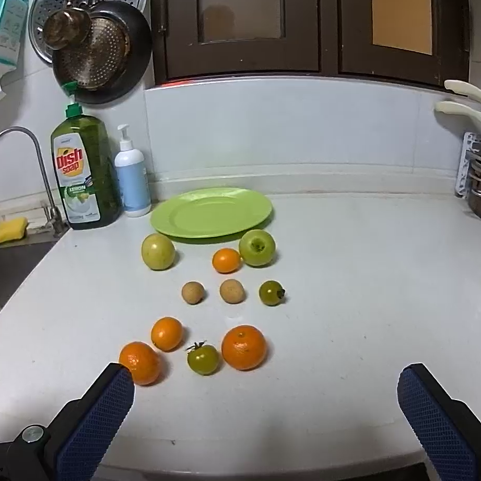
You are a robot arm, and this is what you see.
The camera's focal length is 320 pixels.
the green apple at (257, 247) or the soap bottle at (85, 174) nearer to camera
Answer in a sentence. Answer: Of the green apple at (257, 247) and the soap bottle at (85, 174), the lower depth value goes to the green apple.
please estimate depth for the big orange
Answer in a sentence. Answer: The big orange appears at a camera distance of 28.3 centimeters.
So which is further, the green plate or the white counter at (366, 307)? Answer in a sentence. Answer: Of the green plate and the white counter, the one farther from the camera is the green plate.
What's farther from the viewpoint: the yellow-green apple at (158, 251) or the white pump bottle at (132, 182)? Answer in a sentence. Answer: Out of the yellow-green apple at (158, 251) and the white pump bottle at (132, 182), the one further from the camera is the white pump bottle.
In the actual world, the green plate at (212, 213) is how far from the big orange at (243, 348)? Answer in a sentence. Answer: distance from the green plate to the big orange is roughly 37.1 centimeters
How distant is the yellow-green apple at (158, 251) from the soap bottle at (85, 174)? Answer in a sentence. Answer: The direct distance between the soap bottle at (85, 174) and the yellow-green apple at (158, 251) works out to 26.2 centimeters.
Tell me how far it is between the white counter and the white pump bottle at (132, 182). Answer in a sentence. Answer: distance from the white counter to the white pump bottle at (132, 182) is roughly 47.9 centimeters
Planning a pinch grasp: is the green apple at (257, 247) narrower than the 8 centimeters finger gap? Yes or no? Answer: yes
